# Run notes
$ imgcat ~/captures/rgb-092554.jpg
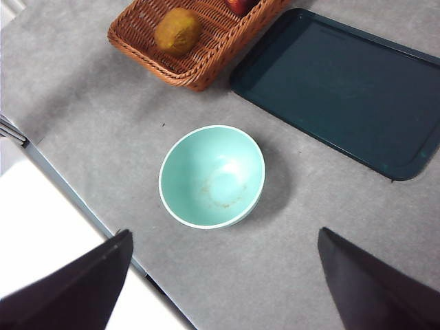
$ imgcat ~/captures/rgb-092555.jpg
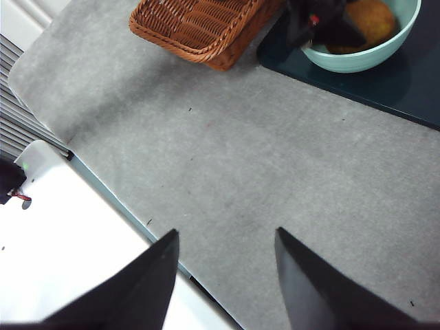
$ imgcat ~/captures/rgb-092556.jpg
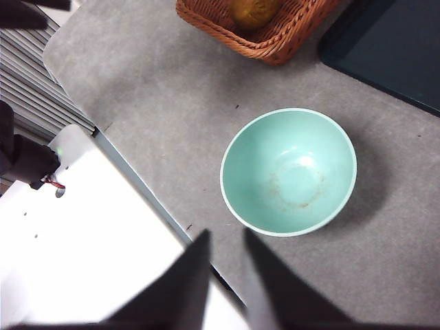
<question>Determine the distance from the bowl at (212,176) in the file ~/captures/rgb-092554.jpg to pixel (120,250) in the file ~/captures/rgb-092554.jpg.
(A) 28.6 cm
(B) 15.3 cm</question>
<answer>(A) 28.6 cm</answer>
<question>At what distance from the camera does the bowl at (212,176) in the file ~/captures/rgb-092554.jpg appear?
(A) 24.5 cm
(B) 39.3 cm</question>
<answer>(B) 39.3 cm</answer>
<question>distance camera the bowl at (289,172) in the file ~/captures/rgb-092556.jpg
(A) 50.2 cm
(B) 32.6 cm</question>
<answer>(B) 32.6 cm</answer>
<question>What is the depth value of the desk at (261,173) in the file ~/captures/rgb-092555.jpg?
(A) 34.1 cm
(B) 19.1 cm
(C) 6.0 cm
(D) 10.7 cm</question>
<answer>(A) 34.1 cm</answer>
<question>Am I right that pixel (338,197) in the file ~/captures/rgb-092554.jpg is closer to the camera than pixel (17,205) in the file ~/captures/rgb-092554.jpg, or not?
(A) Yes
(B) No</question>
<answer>(A) Yes</answer>
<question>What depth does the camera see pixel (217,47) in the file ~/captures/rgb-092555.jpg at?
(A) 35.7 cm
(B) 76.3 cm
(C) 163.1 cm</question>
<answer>(A) 35.7 cm</answer>
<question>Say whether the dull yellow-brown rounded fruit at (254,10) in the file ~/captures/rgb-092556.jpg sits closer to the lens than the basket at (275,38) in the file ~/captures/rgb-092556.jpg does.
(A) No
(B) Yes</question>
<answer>(A) No</answer>
